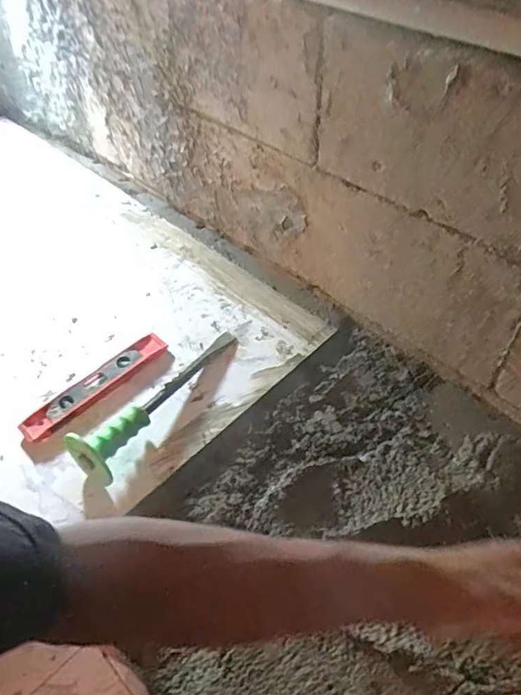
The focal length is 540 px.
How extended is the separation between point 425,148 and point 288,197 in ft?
0.817

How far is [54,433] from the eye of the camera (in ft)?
2.316

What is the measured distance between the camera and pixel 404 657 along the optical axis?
0.532m

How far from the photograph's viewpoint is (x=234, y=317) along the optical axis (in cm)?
83.6

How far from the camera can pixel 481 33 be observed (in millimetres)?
474

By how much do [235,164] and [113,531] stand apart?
60.9 centimetres

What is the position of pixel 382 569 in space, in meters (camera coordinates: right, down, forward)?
(0.080, 0.145, 0.355)

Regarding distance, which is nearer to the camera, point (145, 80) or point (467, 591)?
point (467, 591)

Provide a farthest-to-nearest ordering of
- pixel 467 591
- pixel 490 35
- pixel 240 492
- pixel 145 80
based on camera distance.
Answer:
pixel 145 80 > pixel 240 492 > pixel 490 35 > pixel 467 591

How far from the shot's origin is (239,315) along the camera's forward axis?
0.837 meters

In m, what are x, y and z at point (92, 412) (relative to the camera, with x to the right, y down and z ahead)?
(-0.226, 0.087, 0.728)

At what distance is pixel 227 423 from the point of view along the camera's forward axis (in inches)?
28.42

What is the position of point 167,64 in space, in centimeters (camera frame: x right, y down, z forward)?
(-13.9, -42.0, 81.9)

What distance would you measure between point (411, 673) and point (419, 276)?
0.438 meters

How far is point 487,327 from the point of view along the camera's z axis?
25.51 inches

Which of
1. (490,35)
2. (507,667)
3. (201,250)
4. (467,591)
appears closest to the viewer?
(467,591)

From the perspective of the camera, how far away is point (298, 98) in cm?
66.2

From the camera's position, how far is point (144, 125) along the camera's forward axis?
943 millimetres

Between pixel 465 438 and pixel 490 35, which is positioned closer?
pixel 490 35

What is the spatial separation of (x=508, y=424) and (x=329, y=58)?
495 mm

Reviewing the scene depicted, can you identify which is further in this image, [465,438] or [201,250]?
[201,250]

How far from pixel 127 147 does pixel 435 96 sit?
672 millimetres

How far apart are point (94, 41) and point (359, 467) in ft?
2.738
